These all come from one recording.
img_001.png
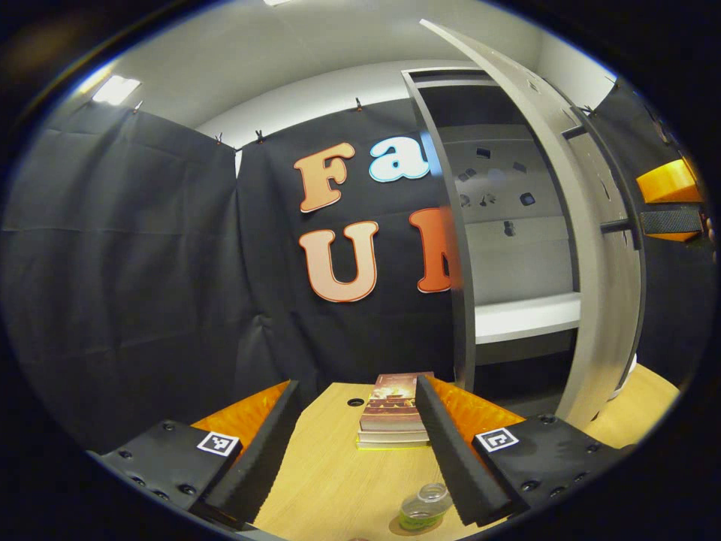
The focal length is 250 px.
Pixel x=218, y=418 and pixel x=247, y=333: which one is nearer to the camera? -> Pixel x=218, y=418, I think.
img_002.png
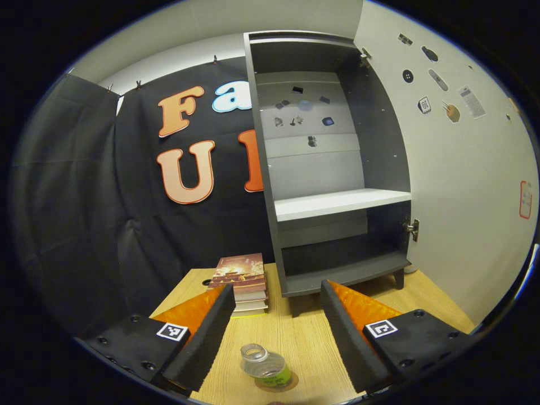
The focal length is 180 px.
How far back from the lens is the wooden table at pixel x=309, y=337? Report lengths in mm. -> I'd estimate 311 millimeters.
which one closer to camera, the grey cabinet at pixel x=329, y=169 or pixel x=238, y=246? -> That's the grey cabinet at pixel x=329, y=169.
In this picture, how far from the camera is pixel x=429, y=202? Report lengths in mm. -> It's about 279 millimeters away.
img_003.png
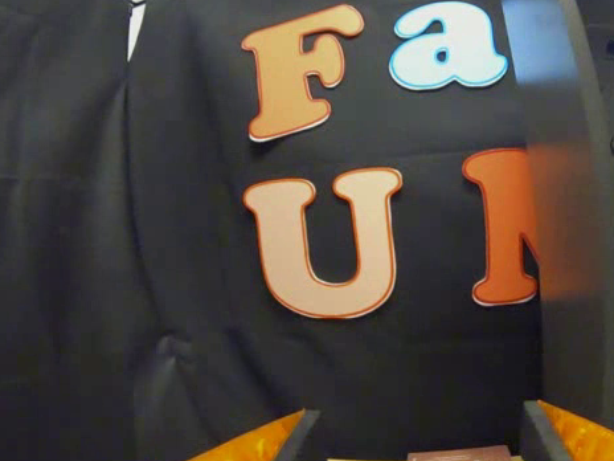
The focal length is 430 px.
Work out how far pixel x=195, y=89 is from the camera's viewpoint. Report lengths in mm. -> Around 902 millimeters.
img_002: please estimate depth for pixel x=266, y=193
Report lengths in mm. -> The depth is 348 millimeters.
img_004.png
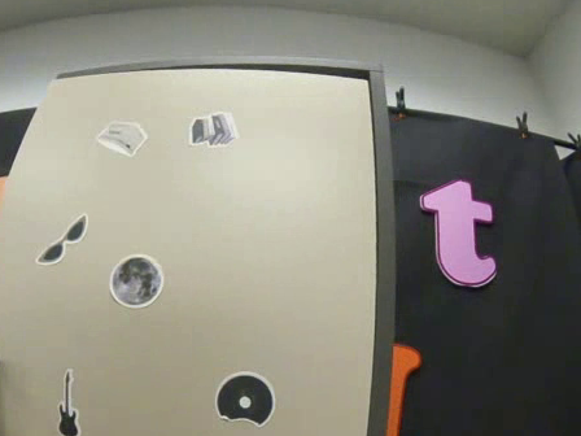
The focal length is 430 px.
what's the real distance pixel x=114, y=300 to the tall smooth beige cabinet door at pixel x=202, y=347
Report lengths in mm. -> It comes to 82 millimeters.
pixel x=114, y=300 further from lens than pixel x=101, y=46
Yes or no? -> no
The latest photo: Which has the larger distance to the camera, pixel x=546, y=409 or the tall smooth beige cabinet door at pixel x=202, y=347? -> Pixel x=546, y=409 is the more distant one.
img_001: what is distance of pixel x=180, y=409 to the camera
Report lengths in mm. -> That's 508 millimeters.
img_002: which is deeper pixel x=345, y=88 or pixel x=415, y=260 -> Pixel x=345, y=88, it's more distant.
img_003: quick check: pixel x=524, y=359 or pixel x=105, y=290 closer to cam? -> Pixel x=524, y=359 is the nearer one.
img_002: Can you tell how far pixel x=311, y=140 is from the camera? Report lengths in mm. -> 596 millimeters from the camera.
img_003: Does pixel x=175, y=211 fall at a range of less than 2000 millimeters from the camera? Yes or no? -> yes
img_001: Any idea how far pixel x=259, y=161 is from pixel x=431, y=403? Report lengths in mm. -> It comes to 1220 millimeters.
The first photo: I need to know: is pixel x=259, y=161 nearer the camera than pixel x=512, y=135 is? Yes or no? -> no
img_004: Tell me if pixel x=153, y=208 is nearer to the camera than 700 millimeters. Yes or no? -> yes
